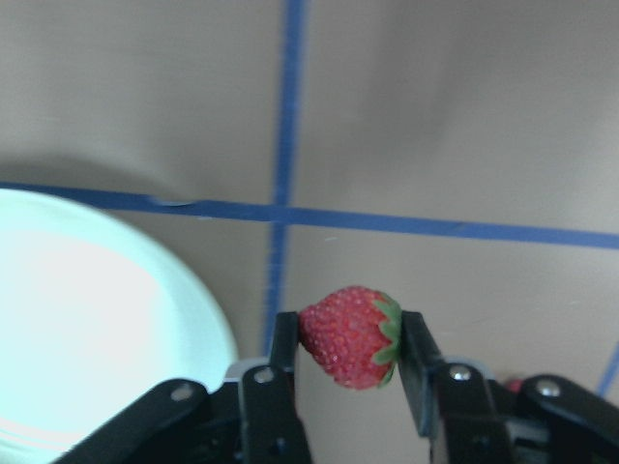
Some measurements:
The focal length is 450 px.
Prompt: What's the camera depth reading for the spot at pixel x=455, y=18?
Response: Roughly 20.5 cm.

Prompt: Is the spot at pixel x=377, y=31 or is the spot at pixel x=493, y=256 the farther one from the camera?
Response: The spot at pixel x=493, y=256.

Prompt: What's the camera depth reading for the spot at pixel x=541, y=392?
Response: Roughly 10.2 cm.

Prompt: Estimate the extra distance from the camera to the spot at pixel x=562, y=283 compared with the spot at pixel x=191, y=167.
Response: Roughly 5.6 cm.

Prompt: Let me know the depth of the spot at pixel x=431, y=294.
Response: Roughly 26.7 cm.

